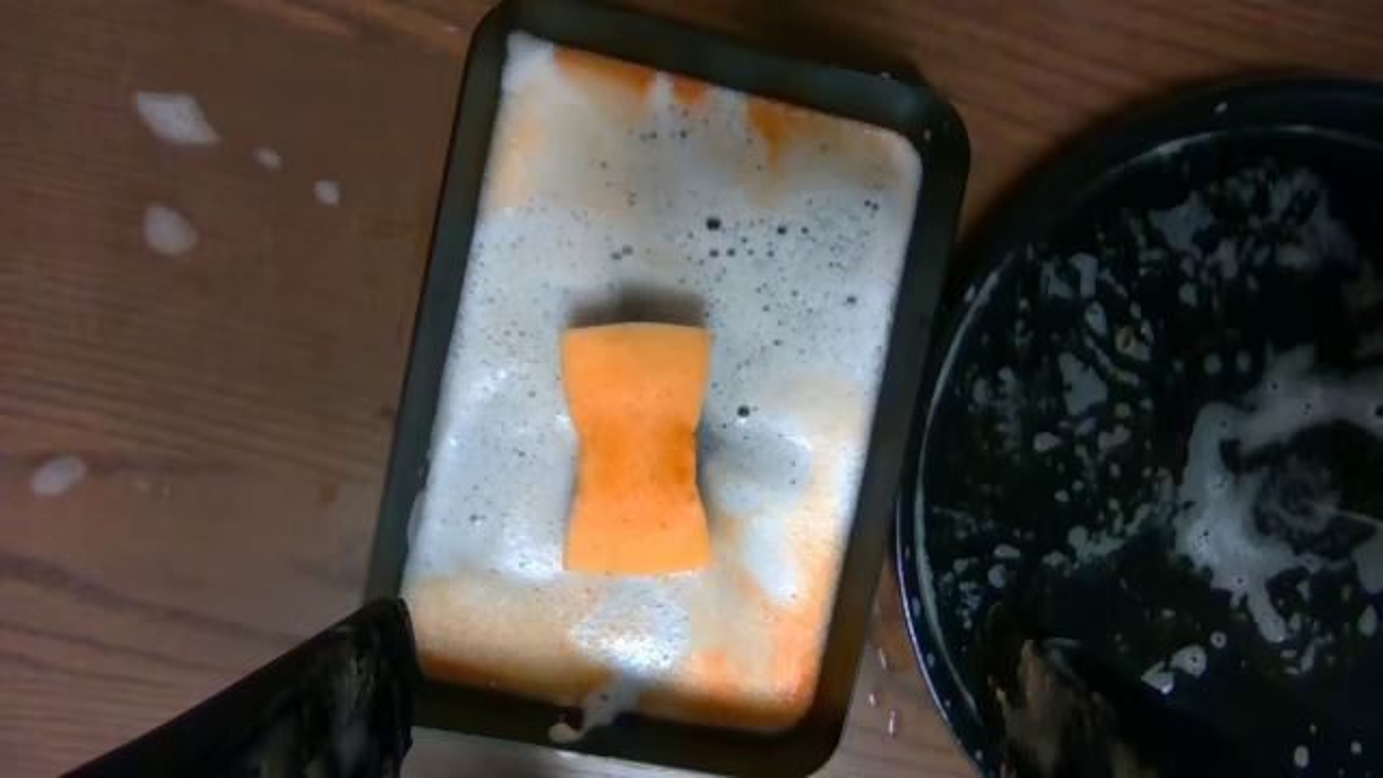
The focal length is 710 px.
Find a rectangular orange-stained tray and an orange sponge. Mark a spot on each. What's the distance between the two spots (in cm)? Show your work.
Rectangular orange-stained tray: at (925, 325), depth ≈ 29.1 cm
Orange sponge: at (638, 450), depth ≈ 26.6 cm
Gap across the image ≈ 12.7 cm
Depth gap = 29.1 - 26.6 = 2.5 cm
Straight-line distance = √(gap across the image² + depth gap²) = √(12.7² + 2.5²) = 12.9 cm
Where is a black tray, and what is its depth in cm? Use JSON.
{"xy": [1144, 433], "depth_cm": 30.7}
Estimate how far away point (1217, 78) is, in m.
0.306
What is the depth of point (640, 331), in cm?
26.2
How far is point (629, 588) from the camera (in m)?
0.289
